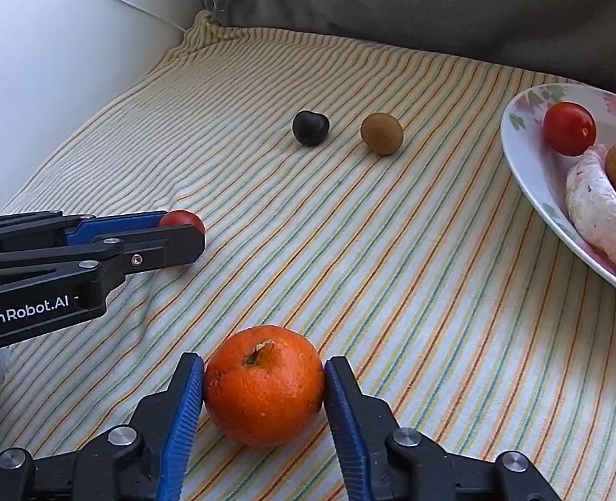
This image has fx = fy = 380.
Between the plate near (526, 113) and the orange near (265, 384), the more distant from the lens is the plate.
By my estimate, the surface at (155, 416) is 80 millimetres from the camera.
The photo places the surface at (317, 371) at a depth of 111 millimetres.
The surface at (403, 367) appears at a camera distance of 131 millimetres.
